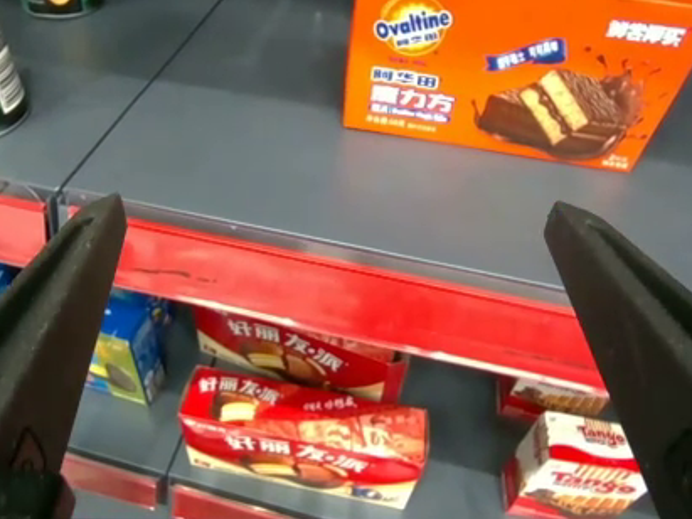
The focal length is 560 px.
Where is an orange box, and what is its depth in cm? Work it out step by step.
Location: (522, 56)
Opposite edges: (352, 37), (683, 77)
Size in the image = √((683 - 352)² + (77 - 37)²) = 333 px
Physical size ≈ 17.3 cm
Depth = focal length · physical size / size in the image = 560 · 17.3 / 333 = 29.1 cm
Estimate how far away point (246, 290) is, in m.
0.287
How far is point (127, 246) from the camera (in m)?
0.291
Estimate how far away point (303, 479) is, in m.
0.561
